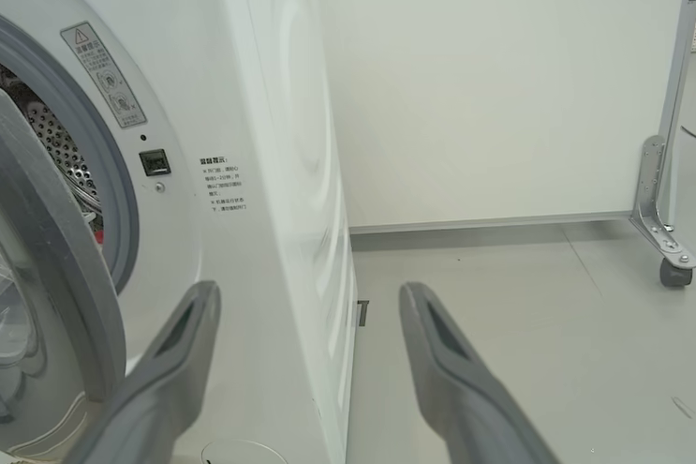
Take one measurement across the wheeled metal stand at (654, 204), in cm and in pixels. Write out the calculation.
Real size ≈ 25.0 cm
Opposite edges: (642, 153), (675, 286)
Size in the image = √((675 − 642)² + (286 − 153)²) = 137 px
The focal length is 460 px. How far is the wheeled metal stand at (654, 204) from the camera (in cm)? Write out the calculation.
Depth = focal length × real size / size in the image = 460 × 25.0 / 137 = 83.9 cm
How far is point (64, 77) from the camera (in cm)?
34.2
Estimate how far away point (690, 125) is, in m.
1.363
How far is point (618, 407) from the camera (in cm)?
61.6
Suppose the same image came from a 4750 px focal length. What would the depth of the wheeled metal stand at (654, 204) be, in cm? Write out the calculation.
Depth = focal length × real size / size in the image = 4750 × 25.0 / 137 = 866.8 cm
